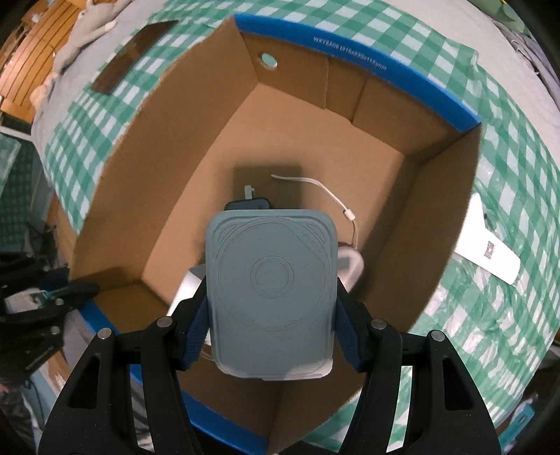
Quick one: depth of point (x=99, y=229)? Tell me briefly. From the lens, point (x=99, y=229) is about 145 millimeters away.
Quick one: depth of point (x=194, y=348)? Tell me briefly. From the lens, point (x=194, y=348) is about 72 millimeters away.
Quick one: depth of point (x=399, y=197)? Tell me briefly. From the lens, point (x=399, y=197) is about 197 millimeters away.
Quick one: depth of point (x=169, y=149)? Tell me briefly. From the lens, point (x=169, y=149) is about 180 millimeters away.
